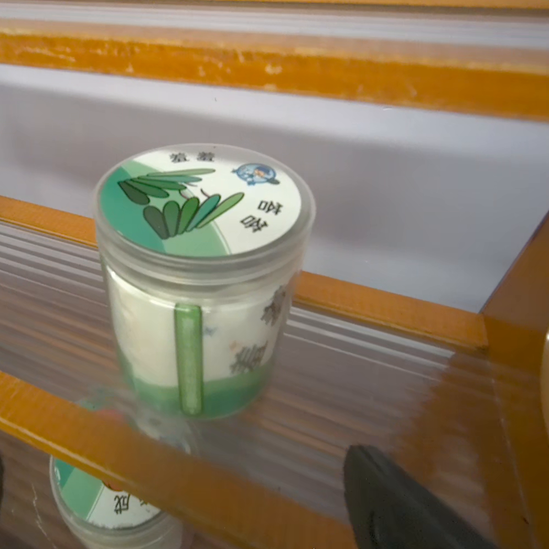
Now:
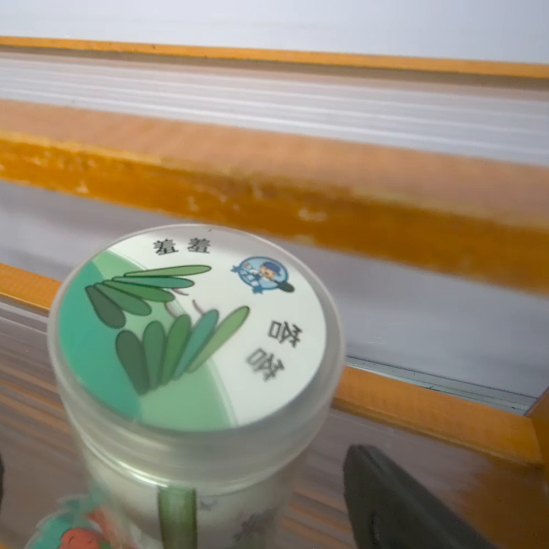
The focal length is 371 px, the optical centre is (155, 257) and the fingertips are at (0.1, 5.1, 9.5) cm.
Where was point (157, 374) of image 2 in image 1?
[174, 229]
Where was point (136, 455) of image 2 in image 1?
[158, 277]
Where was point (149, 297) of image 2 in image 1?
[167, 187]
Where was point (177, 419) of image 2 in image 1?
[189, 251]
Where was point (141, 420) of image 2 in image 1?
[163, 251]
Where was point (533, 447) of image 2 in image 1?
[482, 334]
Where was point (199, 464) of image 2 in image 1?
[204, 280]
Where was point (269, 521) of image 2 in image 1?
[256, 359]
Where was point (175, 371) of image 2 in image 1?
[187, 227]
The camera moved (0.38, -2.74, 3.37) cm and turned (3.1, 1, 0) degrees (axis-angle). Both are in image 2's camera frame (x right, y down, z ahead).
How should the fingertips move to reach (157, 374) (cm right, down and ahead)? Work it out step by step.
In image 1: (174, 229)
Lens distortion: small, but non-square pixels can throw off triangulation
Depth by eye ≈ 8.7 cm
Right of the camera = (x - centre x) · depth / focal length = (157 - 155) · 8.7 / 371 = 0.0 cm
Down from the camera = (y - centre y) · depth / focal length = (374 - 257) · 8.7 / 371 = 2.7 cm
From the fingertips = (right, down, depth) - fingertips = (0.0, 2.7, 8.7) - (0.1, 5.1, 9.5) = (-0.1, -2.4, -0.8) cm
Is that point where the fingertips would close? no
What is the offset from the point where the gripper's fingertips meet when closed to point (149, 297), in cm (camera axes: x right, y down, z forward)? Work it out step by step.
In image 1: (167, 187)
Lens distortion: small, but non-square pixels can throw off triangulation
Depth by eye ≈ 10.5 cm
Right of the camera = (x - centre x) · depth / focal length = (149 - 155) · 10.5 / 371 = -0.2 cm
Down from the camera = (y - centre y) · depth / focal length = (297 - 257) · 10.5 / 371 = 1.1 cm
From the fingertips = (right, down, depth) - fingertips = (-0.2, 1.1, 10.5) - (0.1, 5.1, 9.5) = (-0.3, -4.0, 1.0) cm
Is that point where the fingertips would close? no
